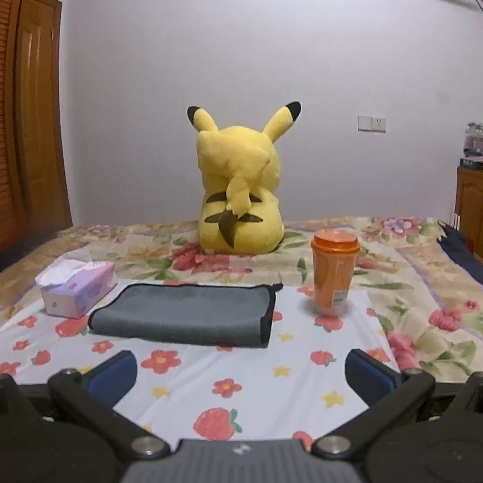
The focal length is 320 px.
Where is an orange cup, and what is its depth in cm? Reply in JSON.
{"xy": [334, 247], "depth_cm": 47.8}
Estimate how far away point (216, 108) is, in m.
1.63
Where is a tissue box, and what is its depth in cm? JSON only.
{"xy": [71, 299], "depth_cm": 51.5}
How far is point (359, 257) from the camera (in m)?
0.82
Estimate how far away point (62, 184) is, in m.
1.83
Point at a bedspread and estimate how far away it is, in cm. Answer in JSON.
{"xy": [441, 322], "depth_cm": 51.3}
